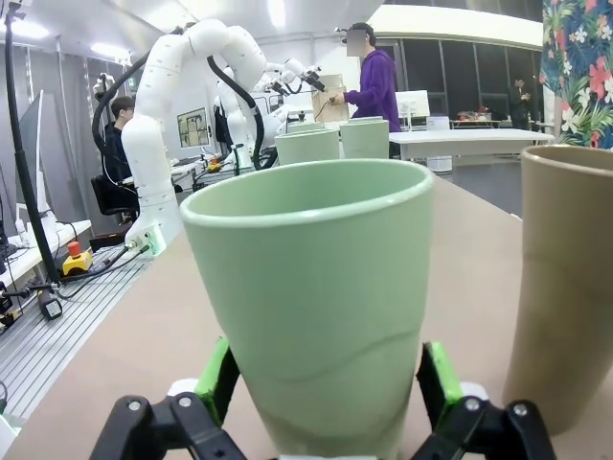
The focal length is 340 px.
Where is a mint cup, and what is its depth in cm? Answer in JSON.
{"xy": [311, 251], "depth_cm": 7.8}
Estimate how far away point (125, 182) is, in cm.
247.2
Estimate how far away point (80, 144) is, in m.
3.850
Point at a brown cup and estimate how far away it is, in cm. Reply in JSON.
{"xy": [562, 347], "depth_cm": 13.2}
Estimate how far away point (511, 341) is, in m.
0.246
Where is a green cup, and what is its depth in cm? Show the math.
Position in the image: (305, 146)
Opposite edges: (277, 150), (339, 143)
Span in the image = √((339 − 277)² + (150 − 143)²) = 62 px
True span ≈ 8.3 cm
Depth = focal length × true span / span in the image = 340 × 8.3 / 62 = 45.5 cm
